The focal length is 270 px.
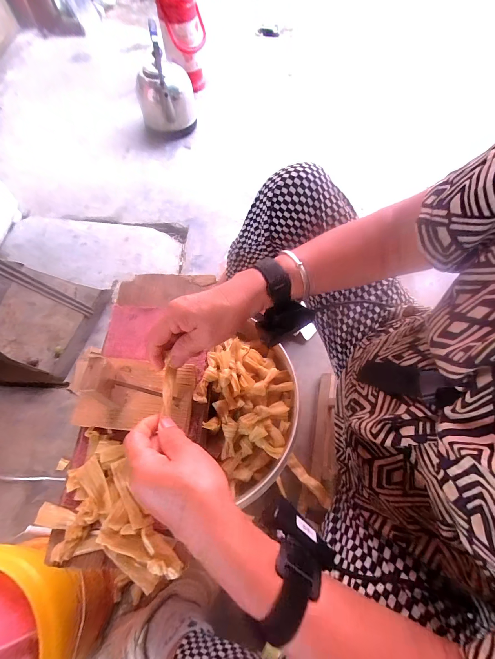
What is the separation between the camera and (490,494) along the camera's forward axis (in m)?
0.185

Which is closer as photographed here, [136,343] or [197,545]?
[197,545]

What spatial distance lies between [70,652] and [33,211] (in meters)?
1.139

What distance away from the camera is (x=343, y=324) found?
43.9 centimetres

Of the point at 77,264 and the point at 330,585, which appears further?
the point at 77,264

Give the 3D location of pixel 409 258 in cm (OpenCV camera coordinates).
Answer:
(18.5, -8.1, 31.0)

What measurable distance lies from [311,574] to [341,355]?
306 mm

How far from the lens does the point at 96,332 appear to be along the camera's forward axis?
780 mm

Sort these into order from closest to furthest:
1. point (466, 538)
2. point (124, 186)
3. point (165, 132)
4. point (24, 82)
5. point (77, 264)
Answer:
1. point (466, 538)
2. point (77, 264)
3. point (124, 186)
4. point (165, 132)
5. point (24, 82)

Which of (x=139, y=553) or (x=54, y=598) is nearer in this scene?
(x=139, y=553)

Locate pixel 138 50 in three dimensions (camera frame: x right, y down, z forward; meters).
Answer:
(-0.563, -1.446, 1.408)

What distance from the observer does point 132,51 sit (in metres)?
1.424

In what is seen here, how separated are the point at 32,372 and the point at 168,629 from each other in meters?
0.639

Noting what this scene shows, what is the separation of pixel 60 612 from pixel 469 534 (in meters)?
0.499

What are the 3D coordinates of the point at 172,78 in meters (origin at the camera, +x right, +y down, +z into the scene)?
(-0.289, -0.974, 1.053)

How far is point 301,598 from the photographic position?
0.639ft

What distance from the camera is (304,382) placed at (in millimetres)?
729

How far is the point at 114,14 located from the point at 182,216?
1958 mm

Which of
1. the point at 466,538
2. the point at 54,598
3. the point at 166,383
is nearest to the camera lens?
the point at 466,538

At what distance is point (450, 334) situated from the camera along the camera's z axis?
23.1 centimetres

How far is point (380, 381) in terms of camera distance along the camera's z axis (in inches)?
12.55

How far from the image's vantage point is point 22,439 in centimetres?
63.9

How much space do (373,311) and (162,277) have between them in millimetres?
347
